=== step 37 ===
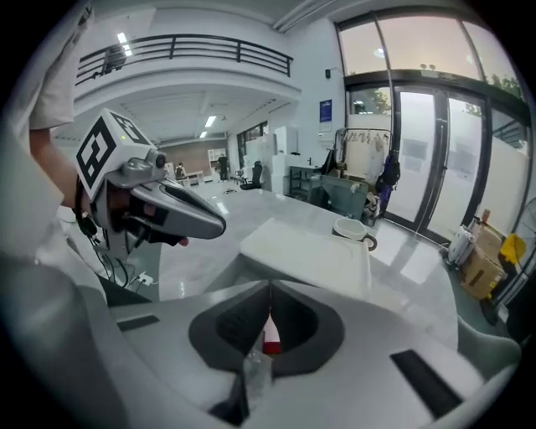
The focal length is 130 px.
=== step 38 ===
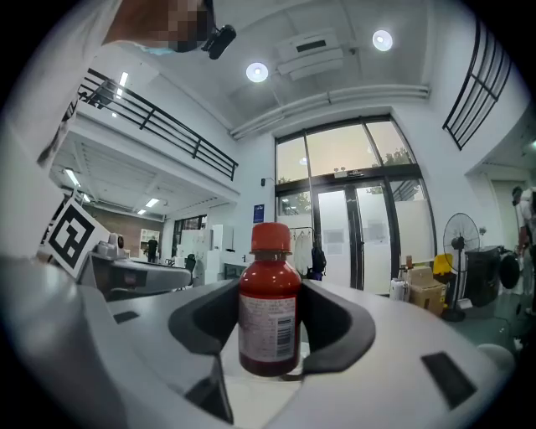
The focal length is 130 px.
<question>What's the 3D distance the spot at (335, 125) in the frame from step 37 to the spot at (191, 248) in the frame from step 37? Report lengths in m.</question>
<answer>about 2.94 m</answer>
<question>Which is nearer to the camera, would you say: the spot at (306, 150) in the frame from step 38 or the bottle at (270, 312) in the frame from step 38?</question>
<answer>the bottle at (270, 312) in the frame from step 38</answer>
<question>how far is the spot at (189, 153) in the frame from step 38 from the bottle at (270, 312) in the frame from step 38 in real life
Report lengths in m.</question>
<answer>about 3.35 m</answer>
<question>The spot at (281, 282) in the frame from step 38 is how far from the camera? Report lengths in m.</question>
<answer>about 0.08 m</answer>
